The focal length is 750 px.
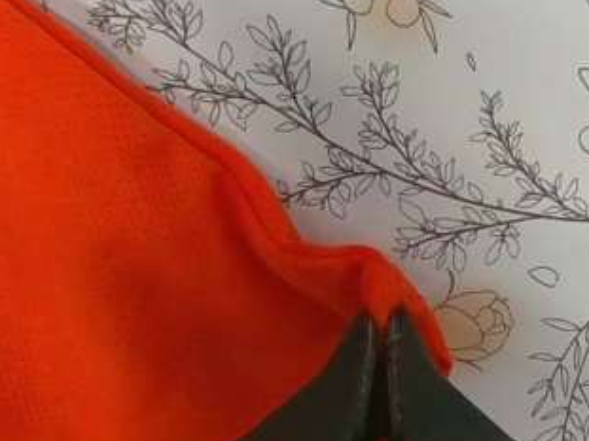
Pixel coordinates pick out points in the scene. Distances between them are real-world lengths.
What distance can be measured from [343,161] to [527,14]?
4.7cm

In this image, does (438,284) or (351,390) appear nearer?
(351,390)

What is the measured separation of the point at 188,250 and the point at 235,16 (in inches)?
1.83

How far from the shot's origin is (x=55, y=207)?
0.15 metres

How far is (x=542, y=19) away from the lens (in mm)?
144

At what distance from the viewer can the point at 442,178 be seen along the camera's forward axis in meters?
0.15

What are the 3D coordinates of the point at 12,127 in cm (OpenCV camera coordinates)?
(-5.2, -1.7, 14.6)

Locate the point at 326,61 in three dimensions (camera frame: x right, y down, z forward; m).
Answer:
(0.007, -0.031, 0.146)

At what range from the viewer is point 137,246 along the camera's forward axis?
0.494 feet

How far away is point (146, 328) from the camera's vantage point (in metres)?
0.15

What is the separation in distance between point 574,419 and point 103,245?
0.11 m

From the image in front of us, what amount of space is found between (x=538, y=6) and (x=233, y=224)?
7.5cm

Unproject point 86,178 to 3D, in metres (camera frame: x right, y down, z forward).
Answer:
(-0.039, -0.008, 0.148)

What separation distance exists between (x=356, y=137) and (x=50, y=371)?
0.251ft

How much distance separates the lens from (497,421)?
162 millimetres

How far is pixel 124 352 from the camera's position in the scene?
0.15m

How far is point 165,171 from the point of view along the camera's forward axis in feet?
0.49

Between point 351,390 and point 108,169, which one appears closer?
point 351,390

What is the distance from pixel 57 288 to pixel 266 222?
42 mm

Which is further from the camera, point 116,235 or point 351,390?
point 116,235

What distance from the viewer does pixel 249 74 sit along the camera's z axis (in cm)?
14.7
